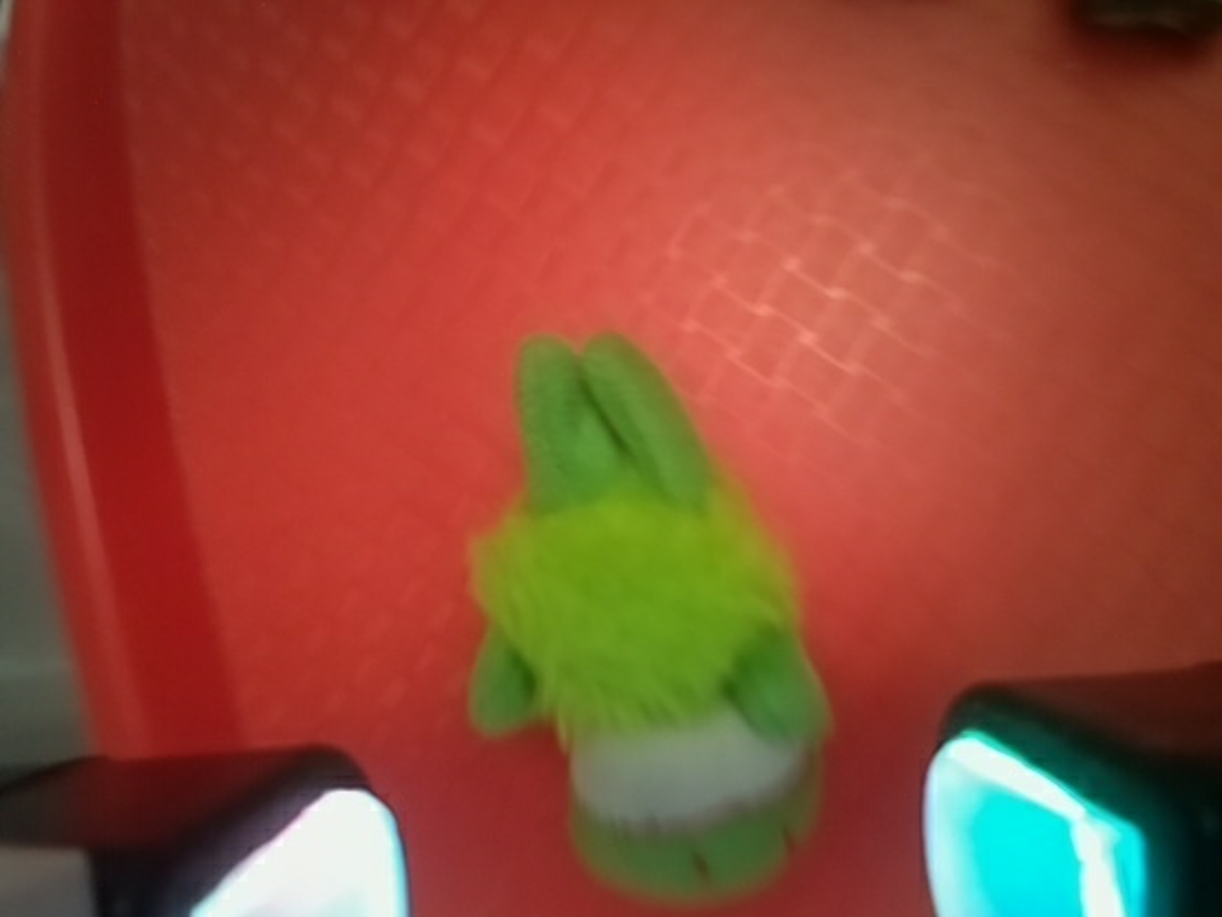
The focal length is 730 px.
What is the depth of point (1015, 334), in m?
0.11
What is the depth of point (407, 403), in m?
0.11
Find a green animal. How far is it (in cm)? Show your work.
Position in the image: (635, 593)
Opposite edges: (647, 897), (656, 367)
Size in pixels = √((656 - 647)² + (897 - 367)²) = 530 px
Real size ≈ 6.7 cm
Depth = focal length × real size / size in pixels = 730 × 6.7 / 530 = 9.2 cm
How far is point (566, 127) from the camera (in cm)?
11.0
